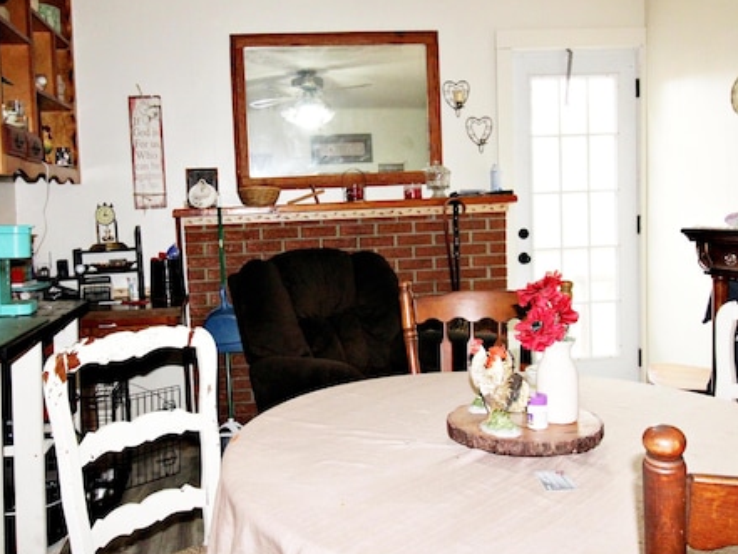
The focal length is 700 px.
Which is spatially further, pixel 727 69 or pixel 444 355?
pixel 727 69

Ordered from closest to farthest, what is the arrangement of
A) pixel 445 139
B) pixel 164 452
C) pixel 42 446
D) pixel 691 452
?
pixel 691 452 → pixel 42 446 → pixel 164 452 → pixel 445 139

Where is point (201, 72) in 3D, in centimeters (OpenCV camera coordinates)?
(-97, -119, 398)

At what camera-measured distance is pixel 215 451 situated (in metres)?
1.53

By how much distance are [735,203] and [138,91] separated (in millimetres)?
3295

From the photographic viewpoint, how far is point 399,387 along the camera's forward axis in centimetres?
181

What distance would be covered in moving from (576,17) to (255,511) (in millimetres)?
4128

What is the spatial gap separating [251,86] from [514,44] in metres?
1.62

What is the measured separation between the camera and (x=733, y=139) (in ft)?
12.3

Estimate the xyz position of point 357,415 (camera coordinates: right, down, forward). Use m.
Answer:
(-0.03, 0.30, 1.55)

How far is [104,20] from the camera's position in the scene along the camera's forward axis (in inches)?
152

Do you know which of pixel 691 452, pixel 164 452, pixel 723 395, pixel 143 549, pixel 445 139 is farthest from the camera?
pixel 445 139

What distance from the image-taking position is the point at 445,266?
4.21 meters

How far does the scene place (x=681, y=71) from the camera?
13.6 ft

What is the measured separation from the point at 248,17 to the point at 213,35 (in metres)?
0.23

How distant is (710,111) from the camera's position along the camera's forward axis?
3.92 meters

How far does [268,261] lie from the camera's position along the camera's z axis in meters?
3.09

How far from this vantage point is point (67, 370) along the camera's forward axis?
1275 millimetres

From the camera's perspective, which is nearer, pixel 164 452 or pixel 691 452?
pixel 691 452

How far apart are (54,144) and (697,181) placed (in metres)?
3.55

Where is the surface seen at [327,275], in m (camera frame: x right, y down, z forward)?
(-0.20, -0.01, 3.25)

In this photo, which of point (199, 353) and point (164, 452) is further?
point (164, 452)

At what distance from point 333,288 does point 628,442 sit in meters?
2.00
